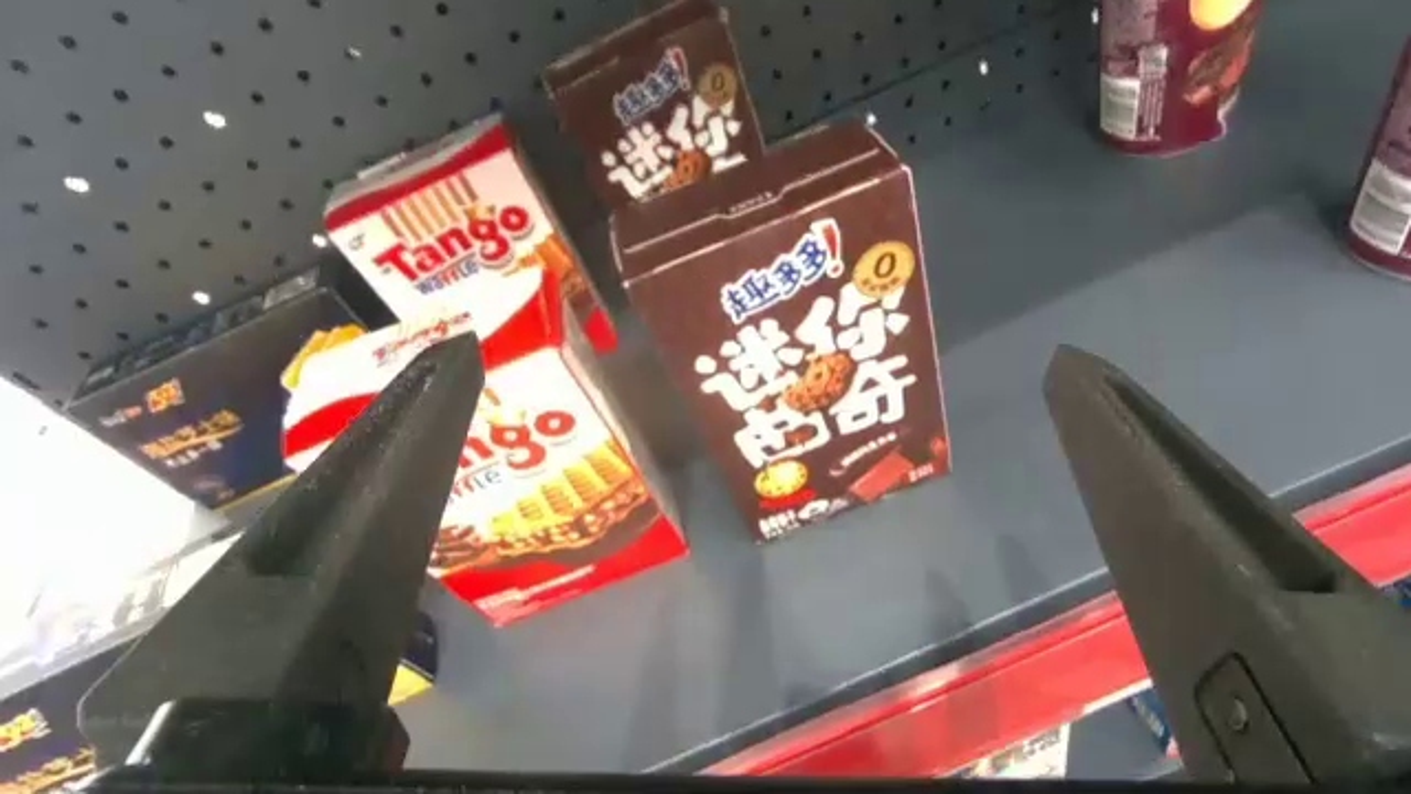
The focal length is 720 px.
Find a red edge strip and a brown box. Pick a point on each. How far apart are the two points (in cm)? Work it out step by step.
Red edge strip: pixel (1021, 687), depth ~ 26.3 cm
Brown box: pixel (772, 267), depth ~ 21.8 cm
Offset in the image plane ~ 17.3 cm
Depth offset = 26.3 - 21.8 = 4.5 cm
Straight-line distance = sqrt(offset in the image plane**2 + depth offset**2) = sqrt(17.3**2 + 4.5**2) = 17.9 cm
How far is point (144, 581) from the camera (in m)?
0.27
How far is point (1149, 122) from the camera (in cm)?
38.6
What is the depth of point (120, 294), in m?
0.39
